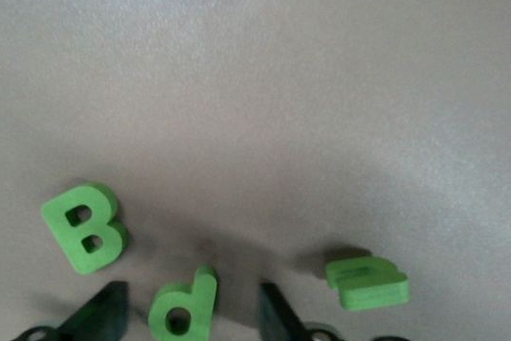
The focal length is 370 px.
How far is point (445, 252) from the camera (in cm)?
14.7
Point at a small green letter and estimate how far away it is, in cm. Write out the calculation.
Pixel: (181, 307)
Opposite edges: (153, 301), (212, 310)
Apparent span = √((212 − 153)² + (310 − 301)²) = 60 px
Physical span ≈ 2.3 cm
Depth = focal length × physical span ÷ apparent span = 370 × 2.3 ÷ 60 = 14.2 cm
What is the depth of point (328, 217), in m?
0.144
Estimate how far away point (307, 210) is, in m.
0.144
